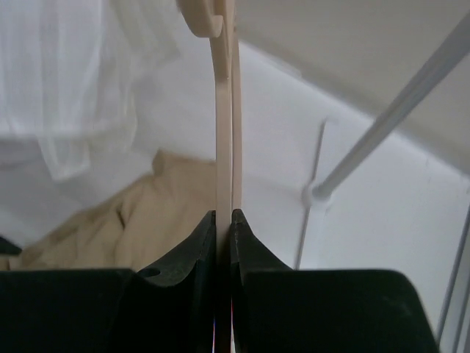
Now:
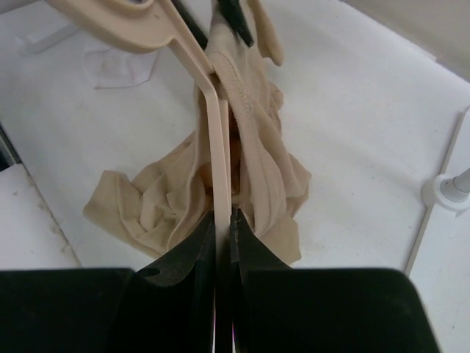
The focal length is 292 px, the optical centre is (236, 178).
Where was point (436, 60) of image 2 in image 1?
[300, 75]
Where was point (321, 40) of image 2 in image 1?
[205, 73]
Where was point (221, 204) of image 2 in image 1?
moved
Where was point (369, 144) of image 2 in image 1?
[258, 165]
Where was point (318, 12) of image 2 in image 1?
[198, 45]
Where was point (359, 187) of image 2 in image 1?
[255, 205]
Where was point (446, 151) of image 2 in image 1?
[316, 158]
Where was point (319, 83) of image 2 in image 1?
[210, 117]
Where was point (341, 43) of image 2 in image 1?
hidden
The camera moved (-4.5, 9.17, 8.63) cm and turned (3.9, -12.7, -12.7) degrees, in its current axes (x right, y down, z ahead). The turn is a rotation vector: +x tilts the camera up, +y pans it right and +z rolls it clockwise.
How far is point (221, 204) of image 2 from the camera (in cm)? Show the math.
Match in image 1: it moved, so can't triangulate
Estimated depth ≈ 13.0 cm
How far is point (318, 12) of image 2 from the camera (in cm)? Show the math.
Match in image 1: (198, 45)
Lens distortion: small
Corrected for the turn = (198, 45) rotated by (-3.9, 12.7, 12.7) degrees = (290, 70)
Shift in y = 70 - 12 = 58 px
Pixels from centre = 70 - 178 = -108 px
Depth = (focal length · move down - pixels from centre · move ahead) / shift = (292 · 9.17 - (-108) · 8.63) / 58 = (2677.64 - (-932.04)) / 58 = 3609.68 / 58 = 62.2 cm
